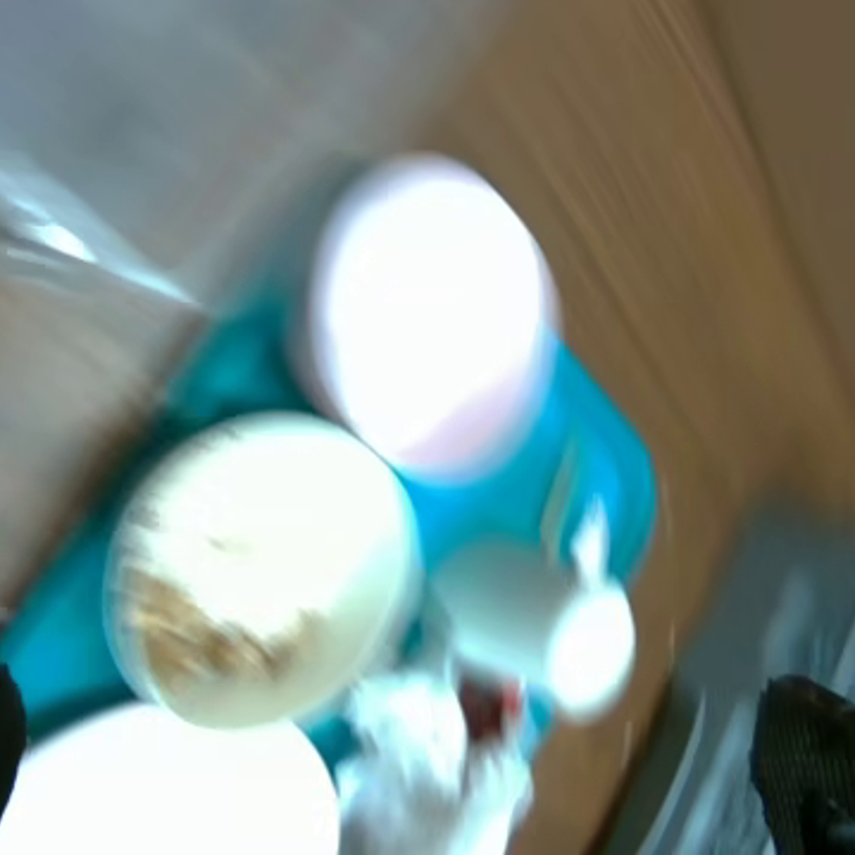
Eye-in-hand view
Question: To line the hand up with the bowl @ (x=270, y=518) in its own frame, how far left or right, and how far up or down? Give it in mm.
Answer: Left by 48 millimeters and down by 97 millimeters

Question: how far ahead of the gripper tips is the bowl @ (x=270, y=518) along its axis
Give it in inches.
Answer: 7.6 inches

